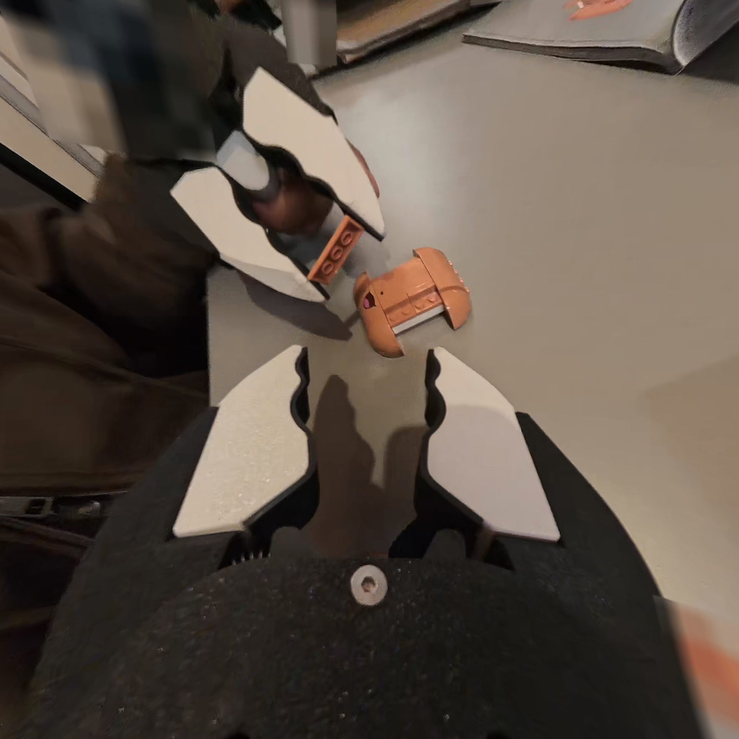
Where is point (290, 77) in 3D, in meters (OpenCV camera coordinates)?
(-0.036, -0.131, 0.139)

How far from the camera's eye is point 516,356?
16.4 centimetres

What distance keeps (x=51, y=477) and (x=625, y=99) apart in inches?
15.87

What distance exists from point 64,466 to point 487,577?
0.21 metres

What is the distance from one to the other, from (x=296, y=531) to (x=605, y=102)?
310mm

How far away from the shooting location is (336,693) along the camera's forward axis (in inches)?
1.56

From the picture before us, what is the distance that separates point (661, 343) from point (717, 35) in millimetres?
213

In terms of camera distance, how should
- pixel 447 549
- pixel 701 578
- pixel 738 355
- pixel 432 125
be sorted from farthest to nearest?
pixel 432 125 > pixel 738 355 > pixel 701 578 > pixel 447 549

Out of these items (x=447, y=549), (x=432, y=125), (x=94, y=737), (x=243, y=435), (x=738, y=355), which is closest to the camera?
(x=94, y=737)

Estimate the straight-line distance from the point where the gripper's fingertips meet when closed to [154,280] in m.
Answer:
0.24

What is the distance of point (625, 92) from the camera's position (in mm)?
205

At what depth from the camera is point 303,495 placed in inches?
2.81

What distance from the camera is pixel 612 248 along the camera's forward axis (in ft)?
0.55

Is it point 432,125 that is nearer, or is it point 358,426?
point 358,426

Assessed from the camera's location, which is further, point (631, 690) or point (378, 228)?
point (378, 228)

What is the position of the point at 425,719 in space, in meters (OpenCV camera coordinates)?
(0.007, 0.043, 0.038)

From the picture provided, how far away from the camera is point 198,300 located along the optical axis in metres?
0.31

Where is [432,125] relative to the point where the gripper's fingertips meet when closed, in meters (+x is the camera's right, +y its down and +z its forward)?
(0.053, -0.198, 0.118)

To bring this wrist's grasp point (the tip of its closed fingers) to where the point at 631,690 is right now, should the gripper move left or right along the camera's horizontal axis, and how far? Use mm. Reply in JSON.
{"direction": "right", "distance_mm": 35}

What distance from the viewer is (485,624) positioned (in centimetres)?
4.6

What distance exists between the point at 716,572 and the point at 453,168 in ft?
0.86

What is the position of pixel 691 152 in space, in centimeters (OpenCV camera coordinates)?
(18.0, -12.1, 17.3)

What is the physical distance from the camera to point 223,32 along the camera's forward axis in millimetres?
143

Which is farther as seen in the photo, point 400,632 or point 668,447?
point 668,447

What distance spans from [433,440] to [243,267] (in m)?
0.12

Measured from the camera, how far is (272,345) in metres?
0.23

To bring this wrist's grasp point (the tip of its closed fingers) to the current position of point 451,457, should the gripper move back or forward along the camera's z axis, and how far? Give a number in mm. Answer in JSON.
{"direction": "back", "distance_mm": 67}
